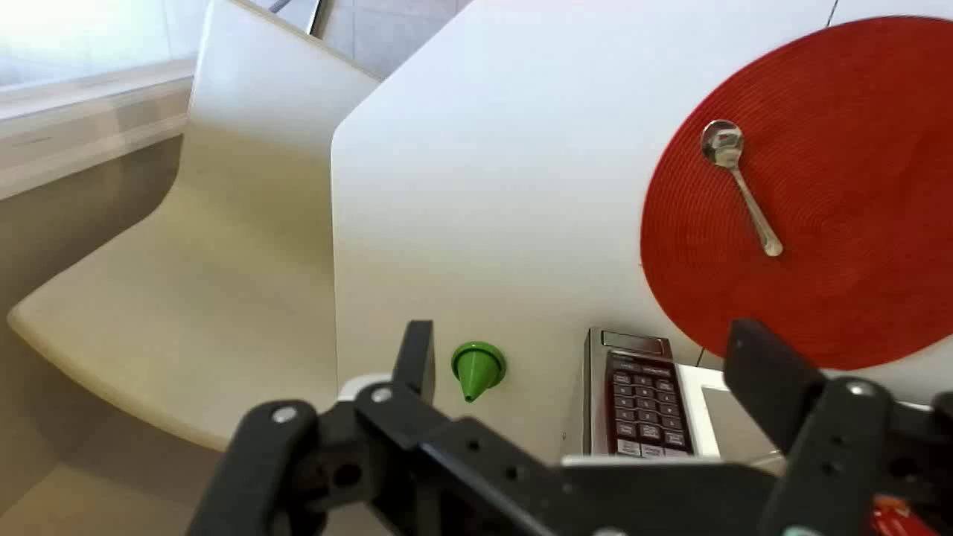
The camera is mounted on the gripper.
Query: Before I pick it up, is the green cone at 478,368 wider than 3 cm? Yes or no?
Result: yes
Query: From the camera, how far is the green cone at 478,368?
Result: about 26.4 in
